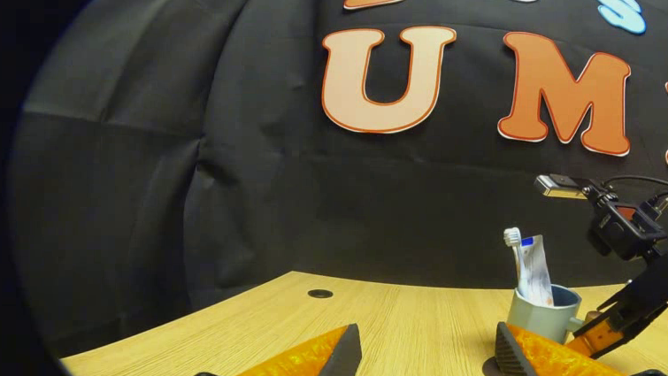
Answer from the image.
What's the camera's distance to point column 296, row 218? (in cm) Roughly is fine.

I'd say 71 cm.

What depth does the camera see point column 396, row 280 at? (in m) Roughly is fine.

Around 0.65 m.

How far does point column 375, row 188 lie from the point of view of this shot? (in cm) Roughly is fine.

Roughly 64 cm from the viewpoint.

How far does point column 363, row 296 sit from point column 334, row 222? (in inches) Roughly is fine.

Close to 8 in.

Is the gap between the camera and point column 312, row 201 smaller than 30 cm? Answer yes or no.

No

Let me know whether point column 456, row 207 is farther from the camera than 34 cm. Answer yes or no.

Yes

